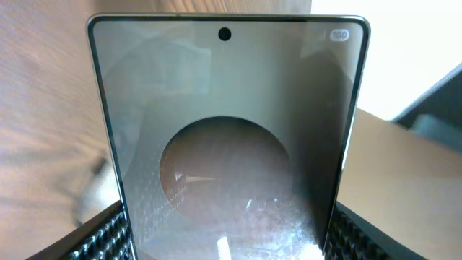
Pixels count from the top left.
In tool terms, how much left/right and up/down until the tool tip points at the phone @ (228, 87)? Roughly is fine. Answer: left by 0.00 m, then up by 0.05 m
